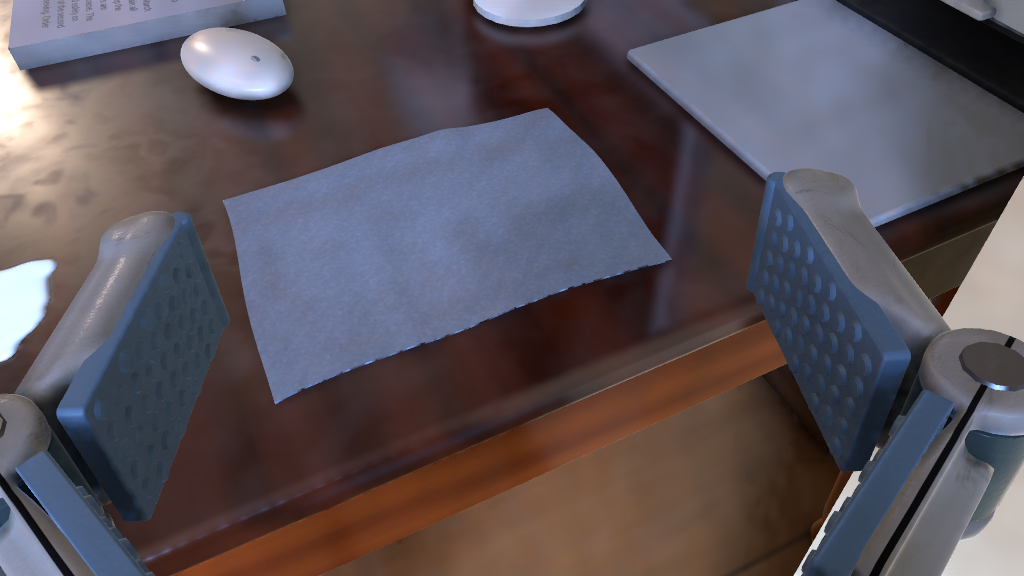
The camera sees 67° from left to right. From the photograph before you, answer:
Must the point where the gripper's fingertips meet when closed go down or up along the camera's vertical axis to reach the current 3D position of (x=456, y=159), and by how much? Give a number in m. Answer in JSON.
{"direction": "up", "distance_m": 0.073}

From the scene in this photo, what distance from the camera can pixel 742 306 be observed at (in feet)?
1.304

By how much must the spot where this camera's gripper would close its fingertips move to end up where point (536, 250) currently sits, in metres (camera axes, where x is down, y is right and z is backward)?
(-0.013, 0.018, -0.289)

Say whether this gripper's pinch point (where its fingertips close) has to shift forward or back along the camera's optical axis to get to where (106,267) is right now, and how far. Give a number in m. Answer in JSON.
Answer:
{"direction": "back", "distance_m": 0.020}

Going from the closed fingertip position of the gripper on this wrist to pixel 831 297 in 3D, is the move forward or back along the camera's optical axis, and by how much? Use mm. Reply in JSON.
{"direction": "back", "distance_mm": 29}

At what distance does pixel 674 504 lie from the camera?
1.139m

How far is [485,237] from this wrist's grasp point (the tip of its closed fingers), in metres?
0.300

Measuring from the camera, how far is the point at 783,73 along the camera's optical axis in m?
0.526

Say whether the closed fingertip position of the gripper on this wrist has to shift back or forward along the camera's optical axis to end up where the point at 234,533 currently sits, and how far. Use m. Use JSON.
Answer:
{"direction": "forward", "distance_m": 0.191}

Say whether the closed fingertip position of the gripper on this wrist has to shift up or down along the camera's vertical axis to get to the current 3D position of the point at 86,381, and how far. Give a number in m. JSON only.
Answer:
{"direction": "down", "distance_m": 0.019}

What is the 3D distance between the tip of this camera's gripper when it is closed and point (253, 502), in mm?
241

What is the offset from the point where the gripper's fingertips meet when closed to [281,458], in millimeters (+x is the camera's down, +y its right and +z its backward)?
(83, -98, -207)

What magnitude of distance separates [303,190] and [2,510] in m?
0.393

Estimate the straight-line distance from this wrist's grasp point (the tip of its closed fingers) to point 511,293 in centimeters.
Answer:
26.8

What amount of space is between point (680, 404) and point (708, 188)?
0.157 m

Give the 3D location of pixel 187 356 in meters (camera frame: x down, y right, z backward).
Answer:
(0.011, -0.052, -0.124)

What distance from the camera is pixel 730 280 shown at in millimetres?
407

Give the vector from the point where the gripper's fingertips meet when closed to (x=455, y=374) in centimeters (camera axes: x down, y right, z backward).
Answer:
(4.9, -2.2, -23.5)

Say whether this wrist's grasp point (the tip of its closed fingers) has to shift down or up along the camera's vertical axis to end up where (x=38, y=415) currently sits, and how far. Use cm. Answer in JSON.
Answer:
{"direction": "down", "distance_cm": 2.3}

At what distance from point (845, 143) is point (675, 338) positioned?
7.36 inches
